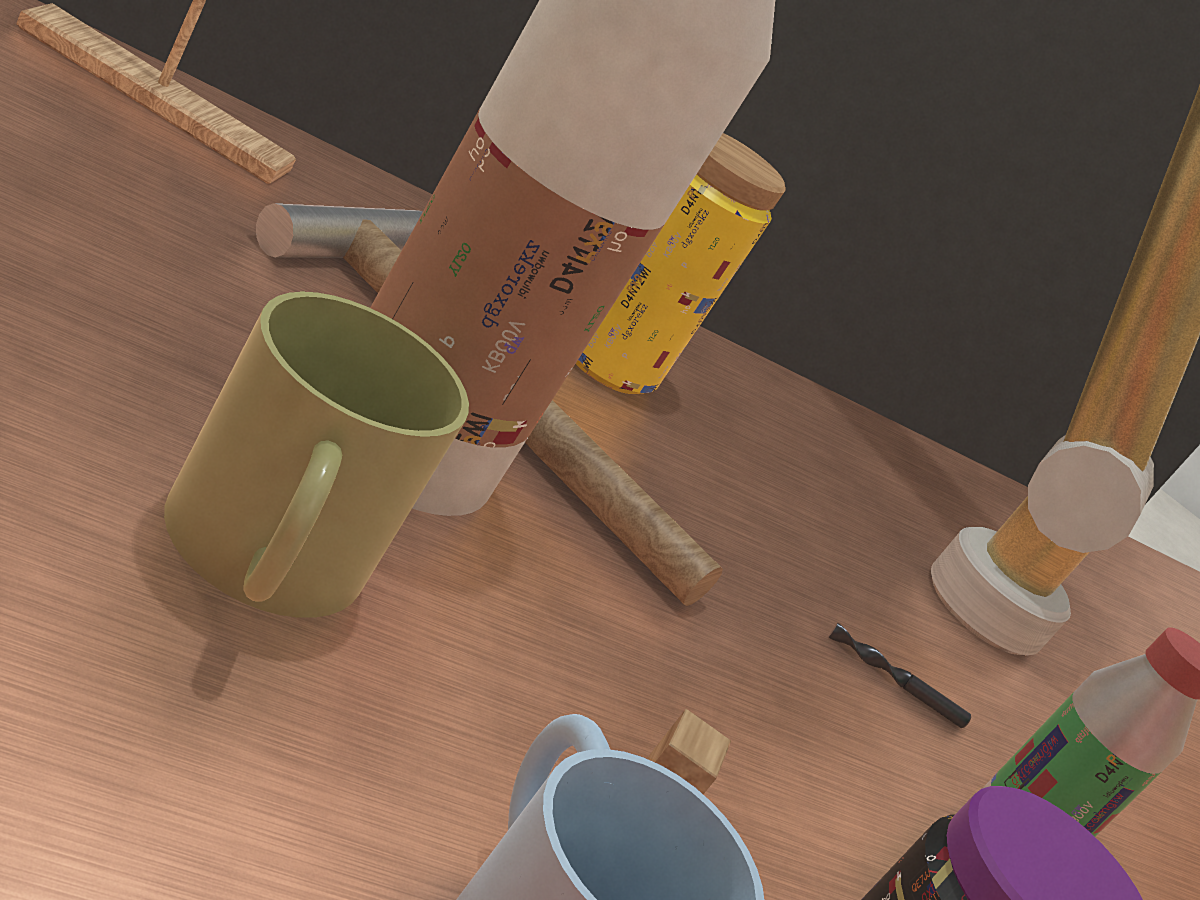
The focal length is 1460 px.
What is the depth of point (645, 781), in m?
0.44
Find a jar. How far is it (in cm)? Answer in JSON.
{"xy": [684, 269], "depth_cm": 78.8}
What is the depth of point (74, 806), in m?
0.41
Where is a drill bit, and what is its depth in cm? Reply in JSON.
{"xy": [905, 679], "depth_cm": 73.1}
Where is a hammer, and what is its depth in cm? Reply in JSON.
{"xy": [554, 432], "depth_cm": 70.6}
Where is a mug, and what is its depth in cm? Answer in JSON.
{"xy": [320, 443], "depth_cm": 48.5}
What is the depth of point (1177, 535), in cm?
344.5
